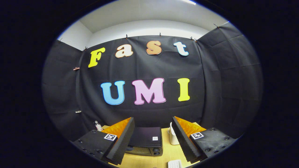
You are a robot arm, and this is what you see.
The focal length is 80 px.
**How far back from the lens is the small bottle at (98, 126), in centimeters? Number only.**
49.2

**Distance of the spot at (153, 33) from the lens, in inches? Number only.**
34.5

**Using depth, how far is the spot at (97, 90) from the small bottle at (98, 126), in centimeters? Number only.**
50.3

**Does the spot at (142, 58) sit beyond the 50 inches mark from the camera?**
No

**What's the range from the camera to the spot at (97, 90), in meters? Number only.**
0.779

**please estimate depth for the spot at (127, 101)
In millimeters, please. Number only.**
807

